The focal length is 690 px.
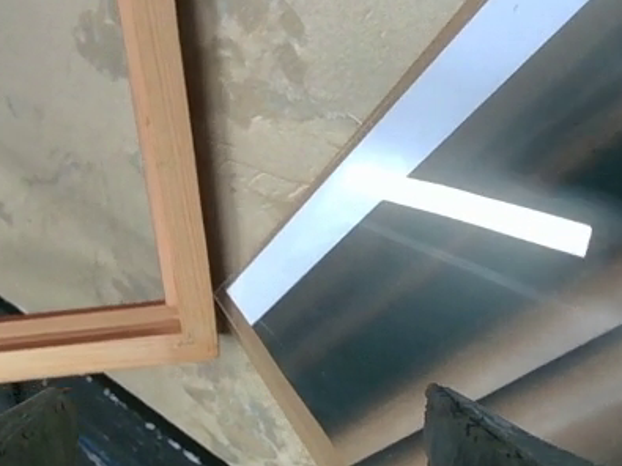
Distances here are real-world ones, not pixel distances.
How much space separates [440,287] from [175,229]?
11.3 cm

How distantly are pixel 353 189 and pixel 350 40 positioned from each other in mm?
43

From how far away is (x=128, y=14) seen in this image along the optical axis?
241 mm

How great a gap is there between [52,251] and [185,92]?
0.544 feet

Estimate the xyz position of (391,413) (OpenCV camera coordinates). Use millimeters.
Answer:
(26, 60, 225)

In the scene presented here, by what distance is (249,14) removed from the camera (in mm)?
223

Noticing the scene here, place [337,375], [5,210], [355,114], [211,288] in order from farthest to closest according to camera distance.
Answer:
[5,210], [211,288], [337,375], [355,114]

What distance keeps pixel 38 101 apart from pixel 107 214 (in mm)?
66

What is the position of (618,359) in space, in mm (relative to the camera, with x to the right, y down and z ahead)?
(75, 31, 172)

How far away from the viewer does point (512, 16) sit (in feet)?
0.546

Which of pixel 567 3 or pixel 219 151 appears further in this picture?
pixel 219 151

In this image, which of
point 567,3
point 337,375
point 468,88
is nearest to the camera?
point 567,3

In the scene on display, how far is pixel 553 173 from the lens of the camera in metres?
0.170

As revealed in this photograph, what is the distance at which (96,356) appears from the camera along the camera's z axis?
0.288 meters

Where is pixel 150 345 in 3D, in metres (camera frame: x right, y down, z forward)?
(-0.069, 0.048, 0.287)

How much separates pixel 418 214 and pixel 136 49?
0.120 m

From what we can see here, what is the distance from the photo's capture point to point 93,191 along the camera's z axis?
0.319 meters

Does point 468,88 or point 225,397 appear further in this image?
point 225,397

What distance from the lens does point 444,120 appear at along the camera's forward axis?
184 millimetres

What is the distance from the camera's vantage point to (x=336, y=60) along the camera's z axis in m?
0.207

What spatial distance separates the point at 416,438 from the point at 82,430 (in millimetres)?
290

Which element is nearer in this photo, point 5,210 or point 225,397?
point 225,397

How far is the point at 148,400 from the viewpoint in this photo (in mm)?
351
